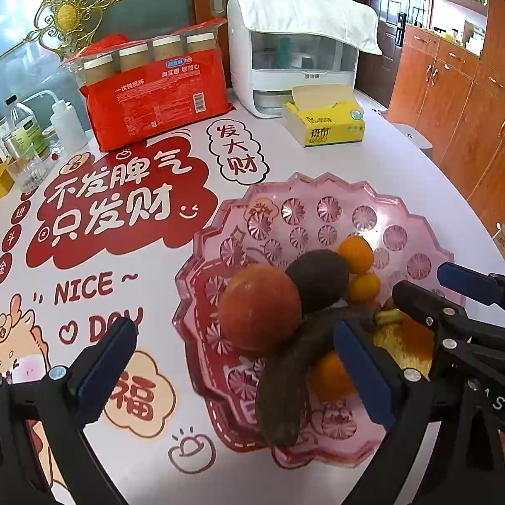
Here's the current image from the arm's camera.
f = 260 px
(1) How wide is the red-orange round fruit seen at x=260, y=302, so I know how far to open the claw (cm)?
Solution: 6 centimeters
(2) How much distance lies between the yellow tissue box seen at x=324, y=113 and the pink scalloped plastic tray seen at x=280, y=220, point to point (cm)?
Solution: 26 centimeters
